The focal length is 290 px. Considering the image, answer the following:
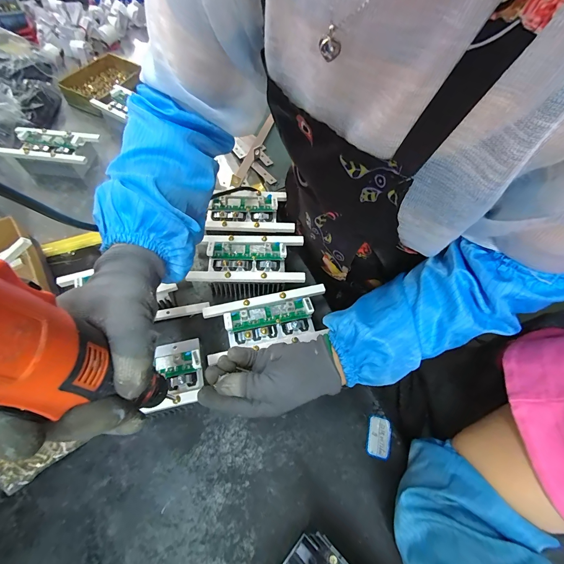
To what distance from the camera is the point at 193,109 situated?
0.282m

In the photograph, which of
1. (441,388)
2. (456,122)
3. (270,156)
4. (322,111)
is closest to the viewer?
(456,122)

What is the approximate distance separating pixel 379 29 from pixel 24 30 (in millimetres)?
1208

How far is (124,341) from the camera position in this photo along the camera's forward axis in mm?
164

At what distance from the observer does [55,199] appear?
0.578m

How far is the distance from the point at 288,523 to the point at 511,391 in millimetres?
279

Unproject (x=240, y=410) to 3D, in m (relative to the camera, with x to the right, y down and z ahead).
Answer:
(-0.047, 0.141, 0.330)

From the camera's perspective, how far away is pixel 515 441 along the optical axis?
0.273 m

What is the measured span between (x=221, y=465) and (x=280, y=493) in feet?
0.262

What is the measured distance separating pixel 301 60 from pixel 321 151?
0.069 m

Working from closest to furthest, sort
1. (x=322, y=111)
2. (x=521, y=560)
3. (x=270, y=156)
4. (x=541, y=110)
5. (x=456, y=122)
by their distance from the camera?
(x=541, y=110)
(x=456, y=122)
(x=322, y=111)
(x=521, y=560)
(x=270, y=156)

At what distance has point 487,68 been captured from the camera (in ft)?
0.465

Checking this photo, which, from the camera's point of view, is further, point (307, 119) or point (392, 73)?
point (307, 119)

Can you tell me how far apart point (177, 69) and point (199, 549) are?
0.500 m

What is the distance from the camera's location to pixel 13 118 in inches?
24.40

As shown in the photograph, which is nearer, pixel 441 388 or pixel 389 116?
pixel 389 116

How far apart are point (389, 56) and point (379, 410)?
40.4 centimetres

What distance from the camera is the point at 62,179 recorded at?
590 mm

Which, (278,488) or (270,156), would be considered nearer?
(278,488)

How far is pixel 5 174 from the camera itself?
23.50 inches

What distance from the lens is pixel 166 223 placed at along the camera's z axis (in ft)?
0.792

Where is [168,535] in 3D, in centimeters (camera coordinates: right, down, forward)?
(-13.1, 28.9, 34.1)

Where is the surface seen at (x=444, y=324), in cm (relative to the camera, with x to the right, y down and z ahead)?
(15.6, 4.0, 29.8)
